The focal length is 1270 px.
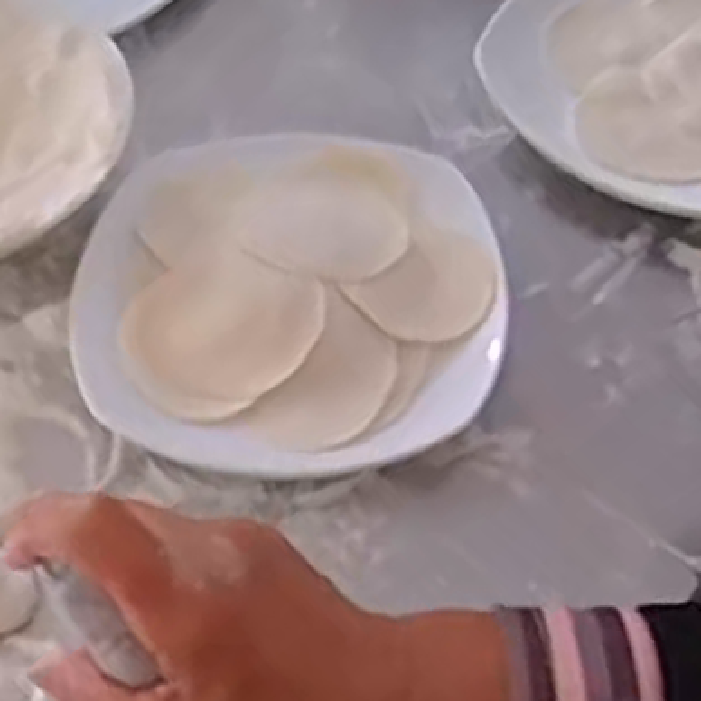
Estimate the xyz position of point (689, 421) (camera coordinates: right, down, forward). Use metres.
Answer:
(0.139, 0.030, 0.531)

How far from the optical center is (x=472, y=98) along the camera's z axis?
2.096 ft

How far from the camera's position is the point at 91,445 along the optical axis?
51.7cm

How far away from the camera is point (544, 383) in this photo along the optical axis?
542 millimetres

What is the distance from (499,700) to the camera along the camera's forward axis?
0.38 m

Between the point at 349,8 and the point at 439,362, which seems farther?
the point at 349,8

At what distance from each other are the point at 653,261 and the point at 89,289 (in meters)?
0.25

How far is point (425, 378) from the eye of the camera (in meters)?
0.53

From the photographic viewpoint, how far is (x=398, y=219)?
57.3 cm

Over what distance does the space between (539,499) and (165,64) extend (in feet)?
1.04

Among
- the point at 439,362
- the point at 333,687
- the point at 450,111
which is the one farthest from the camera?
the point at 450,111

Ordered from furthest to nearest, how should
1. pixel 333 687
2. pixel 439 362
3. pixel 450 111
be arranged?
pixel 450 111 > pixel 439 362 > pixel 333 687

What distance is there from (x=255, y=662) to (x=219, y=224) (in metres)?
0.25

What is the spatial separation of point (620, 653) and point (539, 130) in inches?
11.83

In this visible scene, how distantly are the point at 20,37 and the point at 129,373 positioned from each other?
0.19 m

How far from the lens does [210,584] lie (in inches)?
13.99

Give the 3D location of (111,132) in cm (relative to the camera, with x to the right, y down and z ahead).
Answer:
(-10.6, -9.6, 55.8)

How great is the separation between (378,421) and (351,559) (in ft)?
0.18

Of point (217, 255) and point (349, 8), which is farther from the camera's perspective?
point (349, 8)

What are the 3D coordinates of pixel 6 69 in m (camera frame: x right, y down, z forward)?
(-0.164, -0.134, 0.601)

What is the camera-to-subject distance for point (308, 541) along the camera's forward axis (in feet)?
1.64

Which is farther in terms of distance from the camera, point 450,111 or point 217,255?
point 450,111

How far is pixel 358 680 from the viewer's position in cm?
37.6
